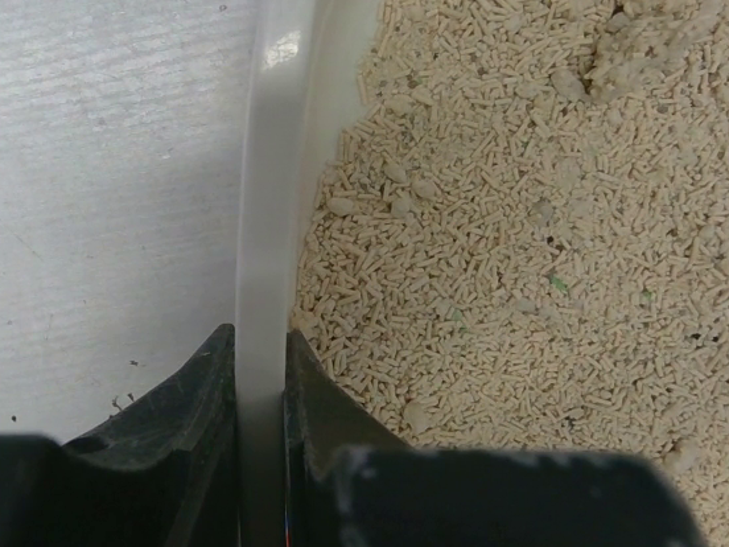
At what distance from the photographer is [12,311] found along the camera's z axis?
157 millimetres

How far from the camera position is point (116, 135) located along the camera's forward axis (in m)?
0.15

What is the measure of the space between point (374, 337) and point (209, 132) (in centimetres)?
8.0

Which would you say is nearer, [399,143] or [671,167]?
[399,143]

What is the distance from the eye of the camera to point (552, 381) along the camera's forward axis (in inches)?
7.95

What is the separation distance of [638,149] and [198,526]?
17.4 centimetres

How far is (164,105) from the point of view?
0.512ft

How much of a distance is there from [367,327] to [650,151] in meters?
0.10

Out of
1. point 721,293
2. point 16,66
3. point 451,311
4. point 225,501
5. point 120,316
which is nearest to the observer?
point 225,501

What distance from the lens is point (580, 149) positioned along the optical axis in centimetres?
18.6

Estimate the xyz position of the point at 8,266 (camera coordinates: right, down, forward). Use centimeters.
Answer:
(-10.4, -0.2, 15.4)

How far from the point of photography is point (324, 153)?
0.550 ft

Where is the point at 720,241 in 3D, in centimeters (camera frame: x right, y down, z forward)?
(11.6, -1.1, 20.5)

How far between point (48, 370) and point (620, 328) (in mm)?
186

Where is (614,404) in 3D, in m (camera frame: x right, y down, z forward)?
(0.085, 0.045, 0.210)

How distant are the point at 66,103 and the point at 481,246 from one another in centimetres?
13.0

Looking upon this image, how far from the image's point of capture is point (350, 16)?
16.2cm

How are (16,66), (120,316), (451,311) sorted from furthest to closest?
(451,311) > (120,316) > (16,66)

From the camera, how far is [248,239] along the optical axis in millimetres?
111

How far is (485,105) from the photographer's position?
0.18 metres

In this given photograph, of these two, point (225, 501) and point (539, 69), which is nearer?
point (225, 501)

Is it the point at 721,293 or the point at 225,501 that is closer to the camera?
the point at 225,501

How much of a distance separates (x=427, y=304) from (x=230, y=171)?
0.07m
